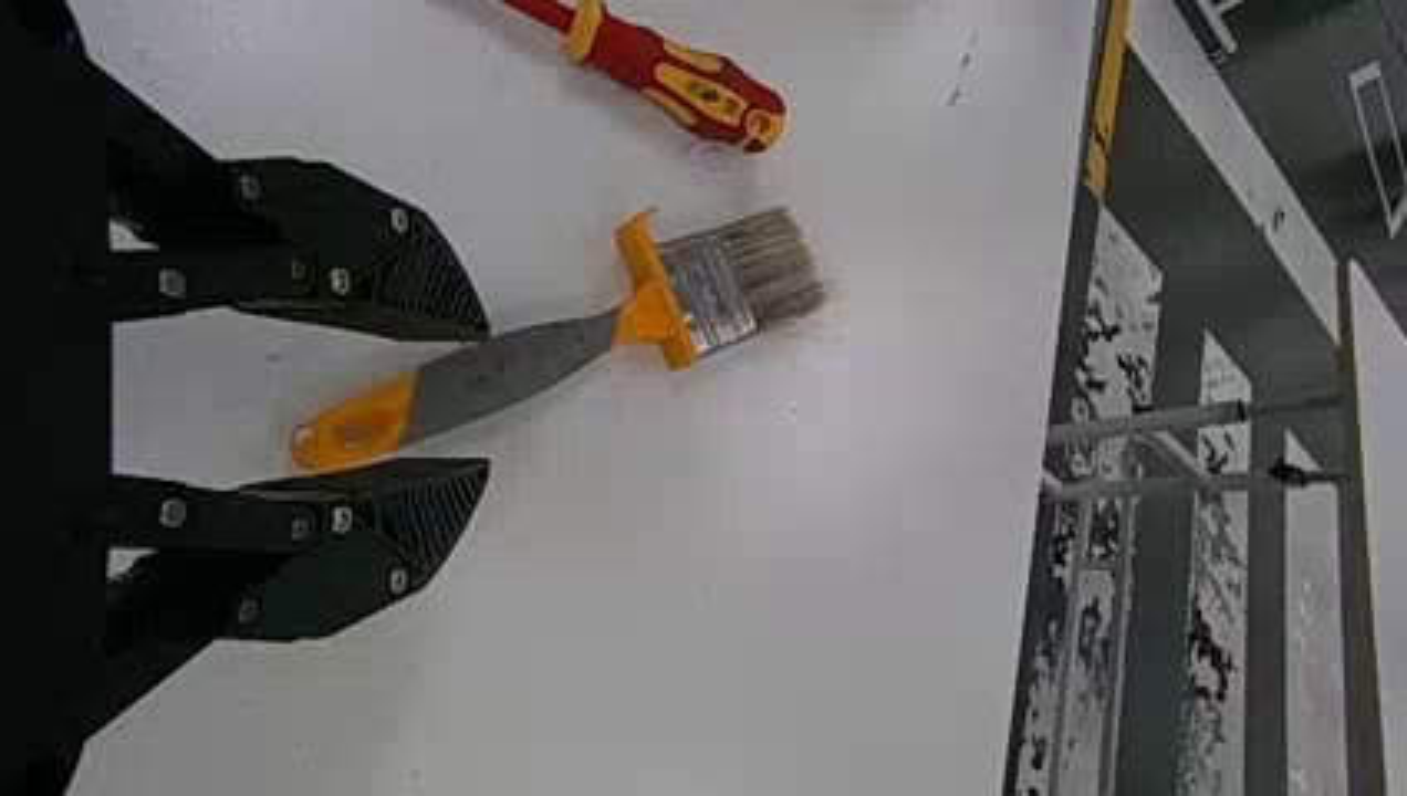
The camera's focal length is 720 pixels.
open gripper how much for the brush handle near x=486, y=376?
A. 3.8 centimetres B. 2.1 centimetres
B
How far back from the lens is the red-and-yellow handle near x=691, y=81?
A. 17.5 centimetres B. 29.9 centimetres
B
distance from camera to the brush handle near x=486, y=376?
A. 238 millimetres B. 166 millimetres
A
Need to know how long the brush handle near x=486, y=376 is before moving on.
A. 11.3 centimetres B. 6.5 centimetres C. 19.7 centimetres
A
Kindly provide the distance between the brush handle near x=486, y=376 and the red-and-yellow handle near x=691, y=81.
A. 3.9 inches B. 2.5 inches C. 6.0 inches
C
